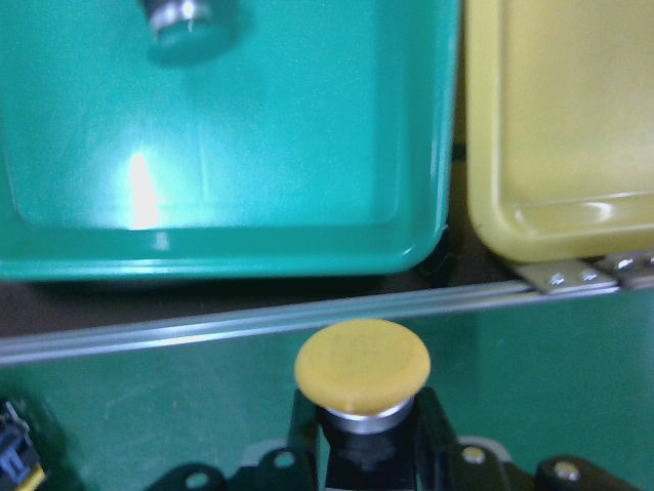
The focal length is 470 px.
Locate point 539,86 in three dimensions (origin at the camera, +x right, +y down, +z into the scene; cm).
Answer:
(11.0, -8.2, 24.2)

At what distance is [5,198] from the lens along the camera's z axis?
0.254m

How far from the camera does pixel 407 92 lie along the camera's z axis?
9.18 inches

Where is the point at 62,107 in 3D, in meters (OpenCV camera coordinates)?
(-0.136, -0.071, 0.244)

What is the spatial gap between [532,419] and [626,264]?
8.3cm

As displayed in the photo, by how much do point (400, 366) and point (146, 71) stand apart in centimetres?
19.6

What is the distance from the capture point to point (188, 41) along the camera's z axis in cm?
23.5

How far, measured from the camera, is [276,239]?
0.253 m

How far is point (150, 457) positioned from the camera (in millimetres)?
226

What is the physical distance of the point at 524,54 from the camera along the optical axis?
9.35 inches

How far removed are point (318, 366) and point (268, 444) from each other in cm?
10.6

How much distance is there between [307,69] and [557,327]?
0.170 metres

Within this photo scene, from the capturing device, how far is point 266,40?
234 mm

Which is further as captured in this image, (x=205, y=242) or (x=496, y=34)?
(x=205, y=242)

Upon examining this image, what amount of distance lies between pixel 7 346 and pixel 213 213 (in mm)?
116

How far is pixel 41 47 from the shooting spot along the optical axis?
236 mm

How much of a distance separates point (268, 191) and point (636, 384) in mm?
202

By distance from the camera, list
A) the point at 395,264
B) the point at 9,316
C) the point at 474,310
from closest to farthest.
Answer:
the point at 474,310 → the point at 395,264 → the point at 9,316

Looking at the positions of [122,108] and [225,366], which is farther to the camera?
[122,108]

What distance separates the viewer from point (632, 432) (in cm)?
22.2

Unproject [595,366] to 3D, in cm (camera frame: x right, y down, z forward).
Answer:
(12.2, 5.5, 21.3)

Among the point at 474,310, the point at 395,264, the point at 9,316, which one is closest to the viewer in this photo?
the point at 474,310
